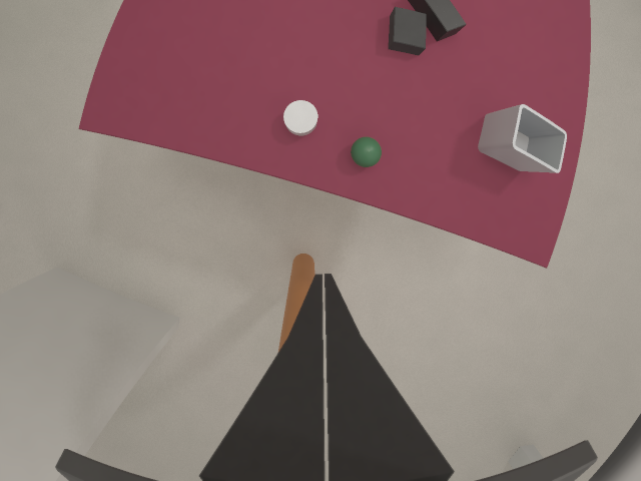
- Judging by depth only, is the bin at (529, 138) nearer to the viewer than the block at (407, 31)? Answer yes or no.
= No.
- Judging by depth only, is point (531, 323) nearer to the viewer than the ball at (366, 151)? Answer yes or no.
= No.
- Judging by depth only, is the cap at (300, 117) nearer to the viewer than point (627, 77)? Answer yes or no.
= Yes.
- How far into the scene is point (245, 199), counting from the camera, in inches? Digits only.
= 48.2
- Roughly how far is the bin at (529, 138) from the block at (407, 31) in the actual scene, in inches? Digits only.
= 10.1
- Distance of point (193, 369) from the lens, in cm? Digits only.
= 139.0
